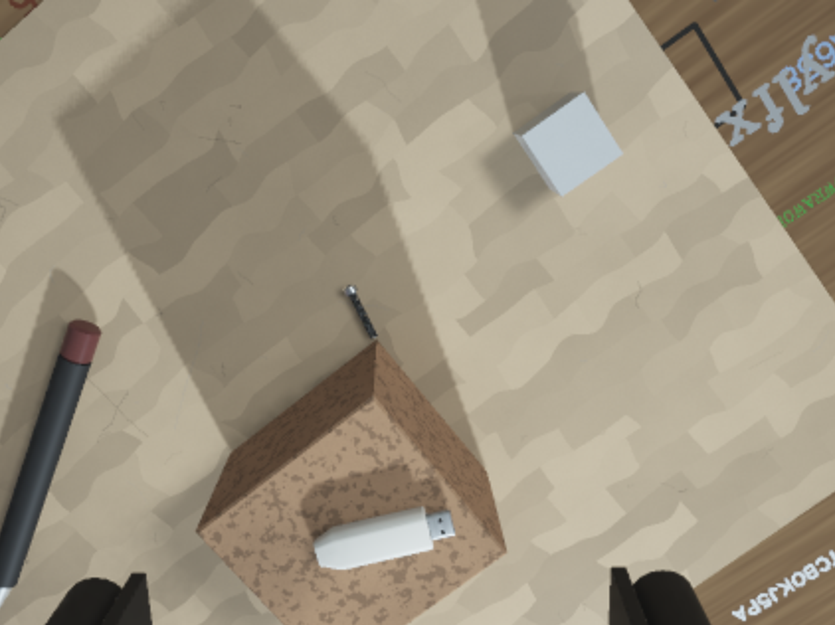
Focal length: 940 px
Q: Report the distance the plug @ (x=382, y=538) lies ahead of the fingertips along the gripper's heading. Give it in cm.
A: 11.2 centimetres.
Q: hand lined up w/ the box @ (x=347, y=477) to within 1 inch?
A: No.
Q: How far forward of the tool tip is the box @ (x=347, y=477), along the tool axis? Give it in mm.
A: 120 millimetres.
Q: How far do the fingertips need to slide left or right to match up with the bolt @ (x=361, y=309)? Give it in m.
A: Left 0.016 metres.
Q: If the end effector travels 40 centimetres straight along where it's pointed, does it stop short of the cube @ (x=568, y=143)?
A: No.
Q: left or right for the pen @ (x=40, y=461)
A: Left.
